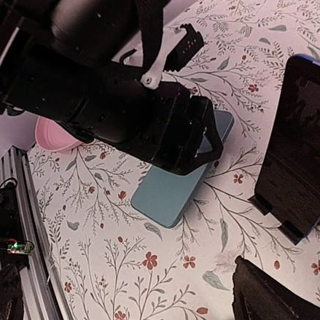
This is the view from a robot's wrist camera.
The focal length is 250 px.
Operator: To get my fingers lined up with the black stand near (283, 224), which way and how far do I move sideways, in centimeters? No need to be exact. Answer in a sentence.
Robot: In the left-right direction, the black stand near (283, 224) is displaced from the claw by 15 centimeters right.
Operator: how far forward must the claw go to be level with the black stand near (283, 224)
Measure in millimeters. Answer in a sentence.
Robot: The fingertips would come level with the black stand near (283, 224) after a forward move of 82 millimeters.
